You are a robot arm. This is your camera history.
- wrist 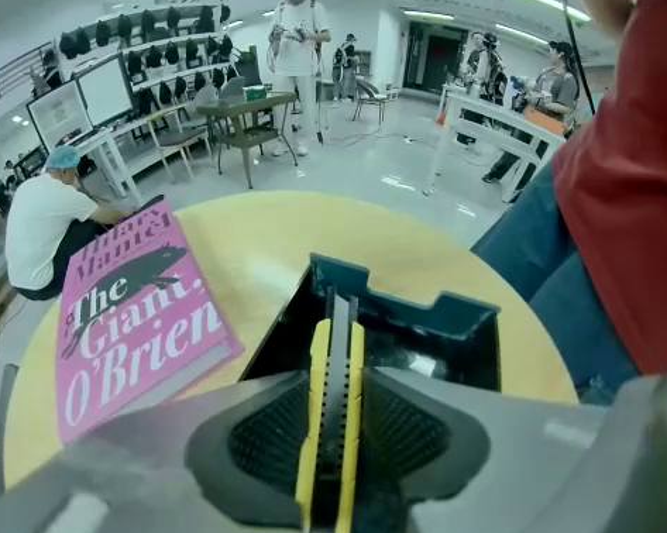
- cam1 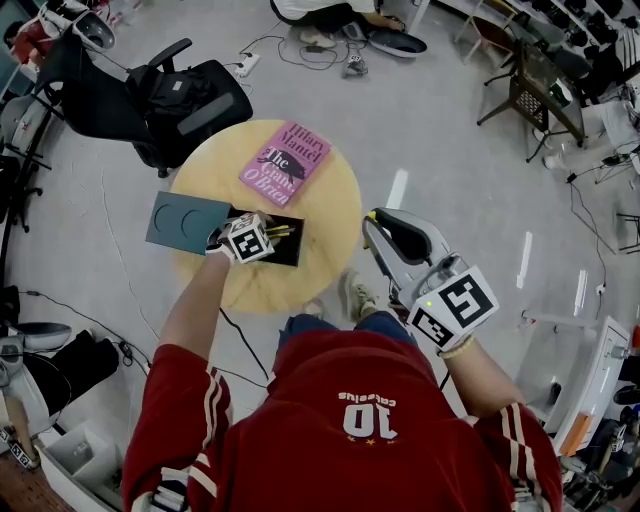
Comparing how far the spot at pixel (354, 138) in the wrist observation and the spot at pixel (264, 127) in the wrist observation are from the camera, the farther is the spot at pixel (354, 138) in the wrist observation.
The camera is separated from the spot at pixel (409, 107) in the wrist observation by 3.5 m.
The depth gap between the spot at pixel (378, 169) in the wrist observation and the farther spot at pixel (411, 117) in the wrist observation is 1.2 m.
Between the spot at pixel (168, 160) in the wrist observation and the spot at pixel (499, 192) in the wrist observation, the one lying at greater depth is the spot at pixel (168, 160) in the wrist observation.
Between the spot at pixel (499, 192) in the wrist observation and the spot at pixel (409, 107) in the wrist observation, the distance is 3.1 m.
